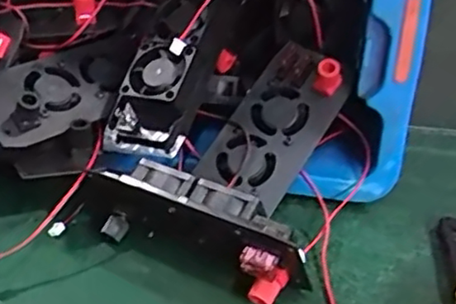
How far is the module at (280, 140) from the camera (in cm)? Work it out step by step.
Edge pixels: (321, 54), (235, 188)
Actual size ≈ 10.3 cm
Size in pixels = √((321 − 235)² + (188 − 54)²) = 159 px
Focal length ≈ 660 px
Depth = focal length × actual size / size in pixels = 660 × 10.3 / 159 = 42.8 cm
